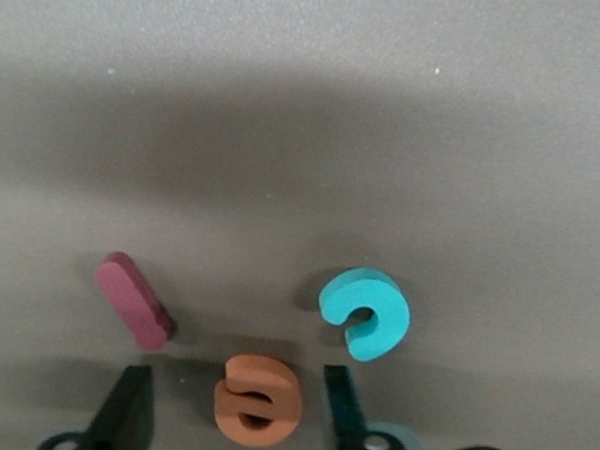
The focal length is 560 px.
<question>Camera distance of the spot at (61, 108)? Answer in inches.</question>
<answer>Roughly 5.4 inches</answer>
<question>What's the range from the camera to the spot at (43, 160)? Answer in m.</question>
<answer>Roughly 0.141 meters</answer>
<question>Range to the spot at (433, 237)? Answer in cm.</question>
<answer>Roughly 16.0 centimeters</answer>
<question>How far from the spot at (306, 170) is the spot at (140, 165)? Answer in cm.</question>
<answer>Roughly 4.4 centimeters</answer>
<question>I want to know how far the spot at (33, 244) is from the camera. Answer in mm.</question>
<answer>Roughly 148 millimeters</answer>
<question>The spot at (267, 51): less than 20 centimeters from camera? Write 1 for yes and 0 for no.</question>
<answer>1</answer>
